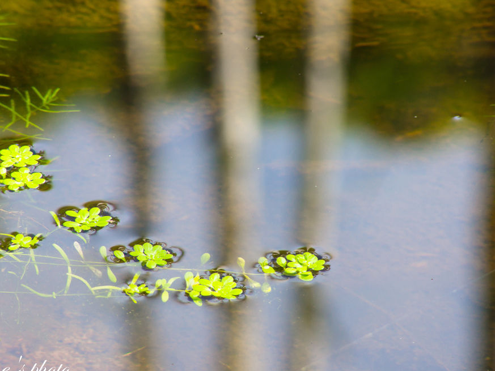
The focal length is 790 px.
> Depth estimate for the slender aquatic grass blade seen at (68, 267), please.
About 317 mm.
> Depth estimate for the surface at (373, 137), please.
About 380 mm.
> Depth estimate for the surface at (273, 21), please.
About 450 mm.
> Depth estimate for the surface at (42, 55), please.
About 415 mm.
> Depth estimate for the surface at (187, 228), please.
About 334 mm.
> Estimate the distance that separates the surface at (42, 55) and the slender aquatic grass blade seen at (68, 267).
Somewhere around 148 mm.
